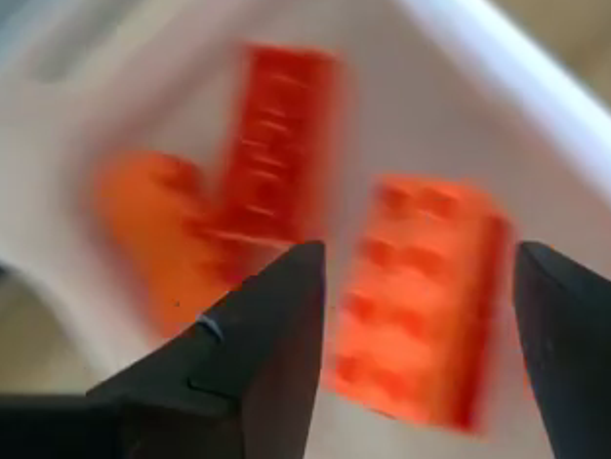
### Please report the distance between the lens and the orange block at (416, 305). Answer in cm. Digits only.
16.7

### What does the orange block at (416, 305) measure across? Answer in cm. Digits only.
4.2

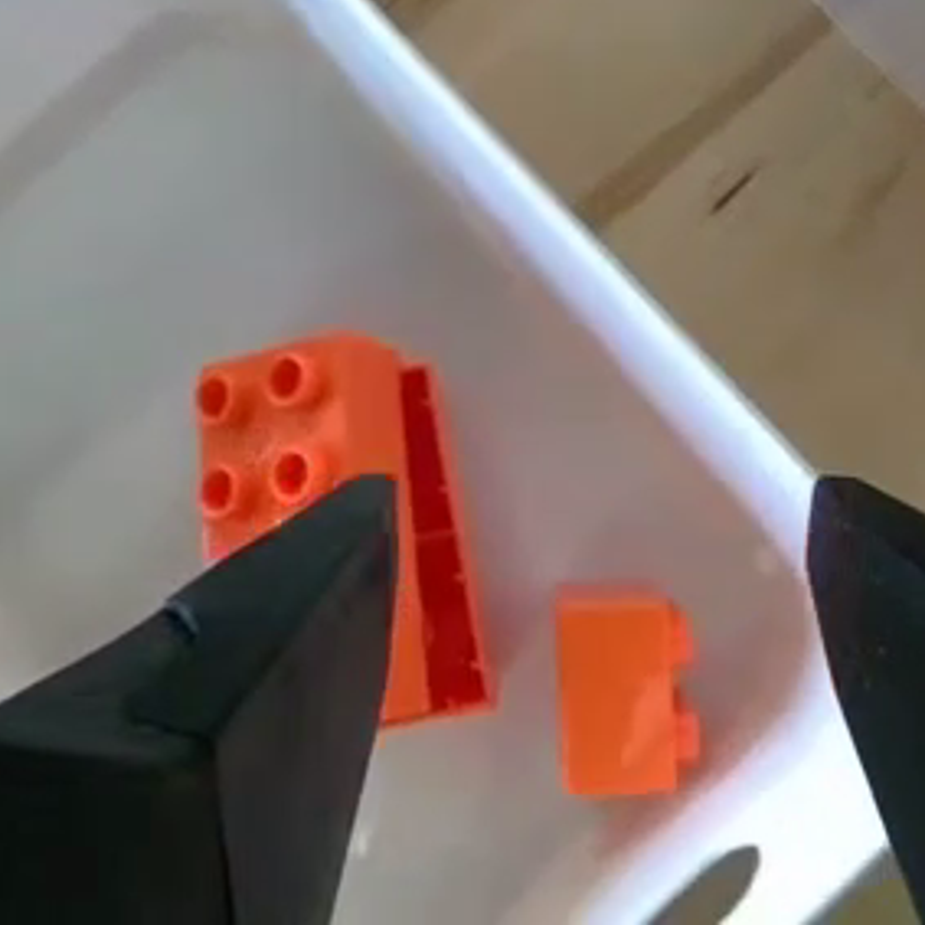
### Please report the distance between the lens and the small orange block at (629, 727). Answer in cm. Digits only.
17.8

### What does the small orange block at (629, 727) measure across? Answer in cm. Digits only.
1.9

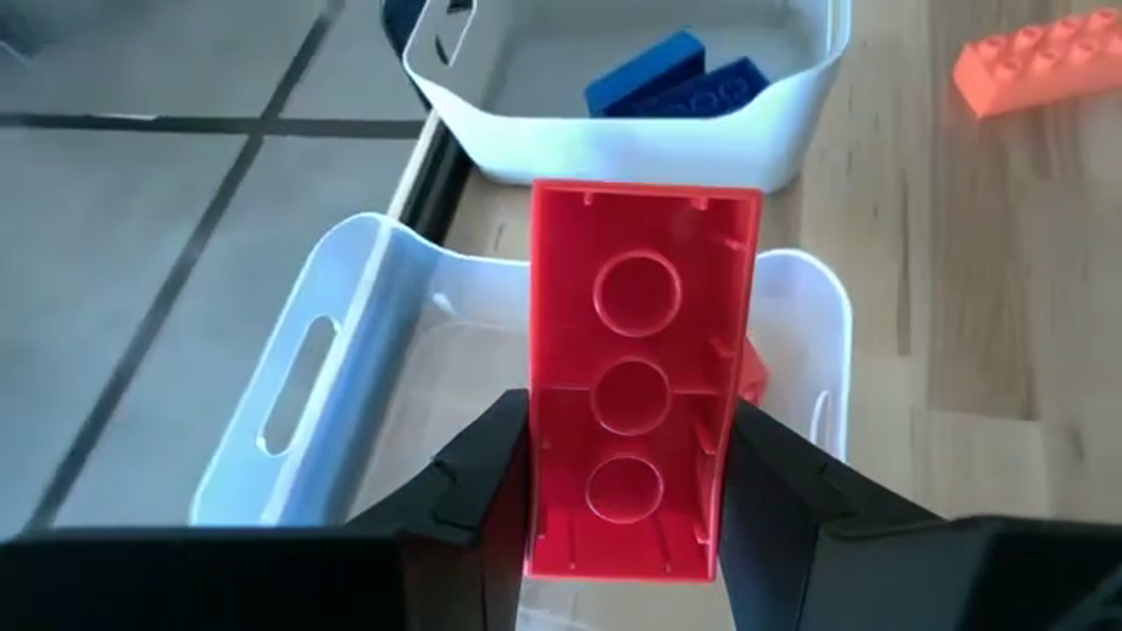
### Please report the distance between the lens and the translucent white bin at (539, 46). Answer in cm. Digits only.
34.7

